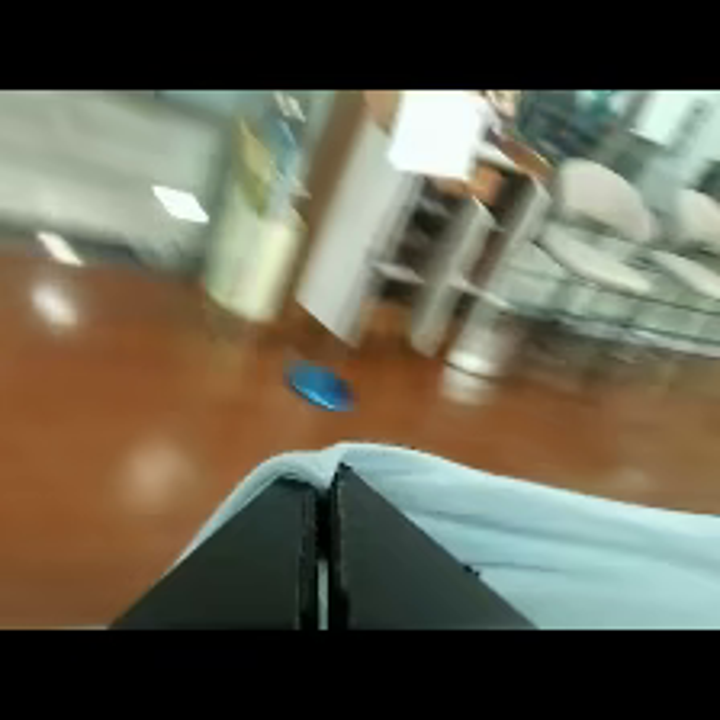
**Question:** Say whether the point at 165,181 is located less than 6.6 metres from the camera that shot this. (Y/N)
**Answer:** Y

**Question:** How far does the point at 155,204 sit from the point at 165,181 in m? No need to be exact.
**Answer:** Close to 0.1 metres.

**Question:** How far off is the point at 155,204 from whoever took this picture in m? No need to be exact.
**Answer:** Estimated at 3.0 metres.

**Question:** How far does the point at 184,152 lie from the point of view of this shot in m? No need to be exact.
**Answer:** It's 3.0 metres away.

